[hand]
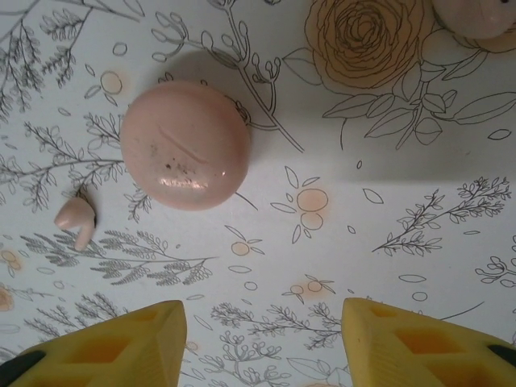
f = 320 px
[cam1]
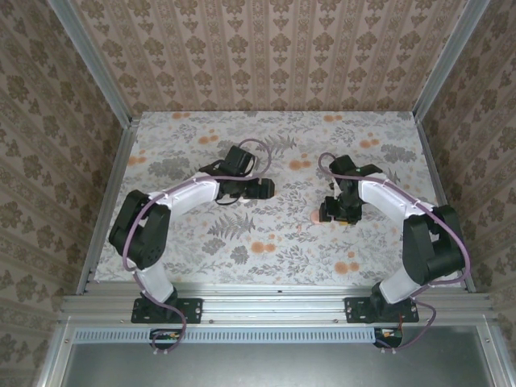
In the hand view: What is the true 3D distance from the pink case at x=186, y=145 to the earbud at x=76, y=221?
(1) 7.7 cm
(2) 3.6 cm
1
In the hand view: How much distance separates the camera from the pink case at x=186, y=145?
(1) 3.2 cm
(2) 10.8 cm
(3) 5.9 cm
2
